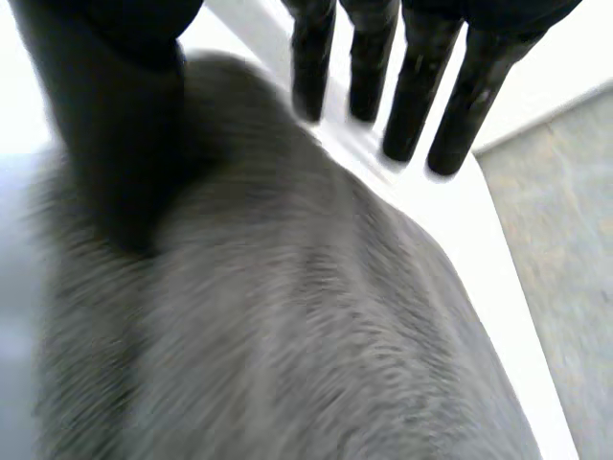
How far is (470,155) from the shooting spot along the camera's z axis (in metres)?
0.748

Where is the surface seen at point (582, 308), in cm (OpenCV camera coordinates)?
(40.6, 11.8, 54.2)

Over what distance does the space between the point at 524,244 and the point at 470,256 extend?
253 mm

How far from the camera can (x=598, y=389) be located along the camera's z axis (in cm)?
49.0

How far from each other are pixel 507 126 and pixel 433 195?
409mm

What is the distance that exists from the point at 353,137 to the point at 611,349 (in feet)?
1.543

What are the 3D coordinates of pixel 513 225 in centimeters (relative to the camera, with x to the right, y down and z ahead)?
(37.9, -0.2, 67.5)

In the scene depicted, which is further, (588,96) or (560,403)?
(588,96)

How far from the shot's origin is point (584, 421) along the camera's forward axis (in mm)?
486

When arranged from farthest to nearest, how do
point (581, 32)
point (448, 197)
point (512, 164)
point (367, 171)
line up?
point (512, 164), point (581, 32), point (448, 197), point (367, 171)

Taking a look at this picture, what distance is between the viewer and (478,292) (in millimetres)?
427

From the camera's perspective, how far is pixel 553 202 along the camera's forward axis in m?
0.643

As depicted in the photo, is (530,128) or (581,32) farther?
(530,128)

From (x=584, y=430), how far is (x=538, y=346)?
0.110m

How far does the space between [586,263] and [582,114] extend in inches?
11.55

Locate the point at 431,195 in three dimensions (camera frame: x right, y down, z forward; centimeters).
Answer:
(14.9, -3.6, 43.9)

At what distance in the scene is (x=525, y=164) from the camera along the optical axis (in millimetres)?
714

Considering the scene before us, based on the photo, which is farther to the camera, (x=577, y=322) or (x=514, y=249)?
(x=514, y=249)

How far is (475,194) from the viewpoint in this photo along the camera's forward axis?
624mm

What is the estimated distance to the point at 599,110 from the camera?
2.172ft

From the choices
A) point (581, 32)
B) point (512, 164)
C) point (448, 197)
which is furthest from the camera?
point (512, 164)

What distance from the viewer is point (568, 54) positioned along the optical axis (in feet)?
2.053

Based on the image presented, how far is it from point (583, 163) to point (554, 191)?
6.4 centimetres
